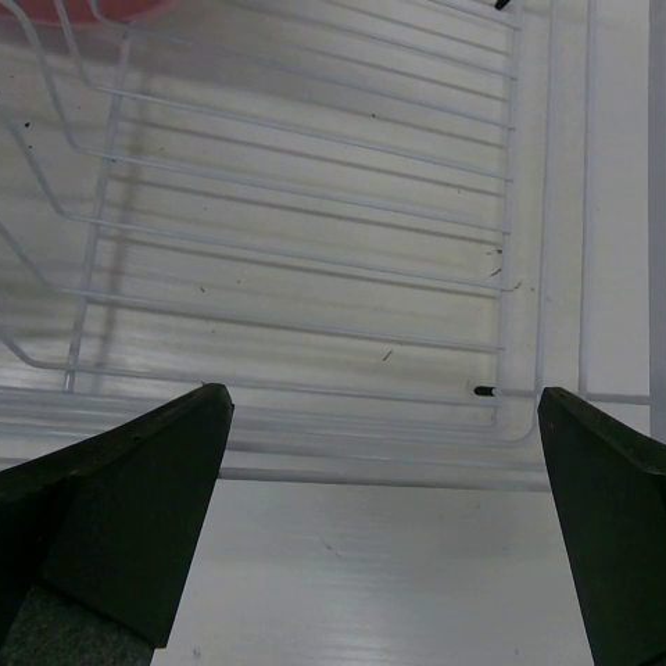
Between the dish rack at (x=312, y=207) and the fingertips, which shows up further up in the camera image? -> The dish rack at (x=312, y=207)
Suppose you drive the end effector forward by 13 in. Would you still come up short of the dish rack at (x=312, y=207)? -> No
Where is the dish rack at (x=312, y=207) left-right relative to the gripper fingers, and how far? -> 0.042 m to the left
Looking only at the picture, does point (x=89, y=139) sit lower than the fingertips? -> No
